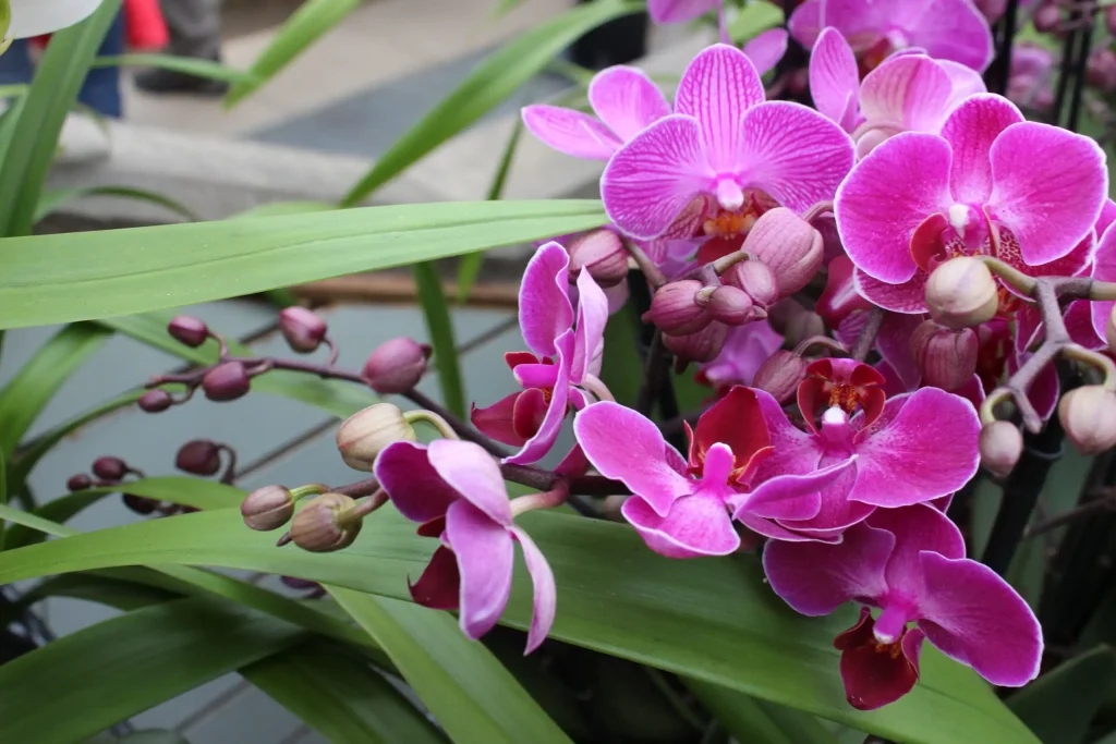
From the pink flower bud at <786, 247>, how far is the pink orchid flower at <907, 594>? About 98 mm
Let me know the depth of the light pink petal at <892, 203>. About 288 mm
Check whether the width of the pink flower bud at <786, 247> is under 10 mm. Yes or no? No
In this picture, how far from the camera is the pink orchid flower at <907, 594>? About 295 mm
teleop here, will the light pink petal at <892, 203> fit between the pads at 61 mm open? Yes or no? Yes
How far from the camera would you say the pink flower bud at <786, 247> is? About 292 mm
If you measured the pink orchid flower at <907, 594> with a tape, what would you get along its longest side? About 77 mm
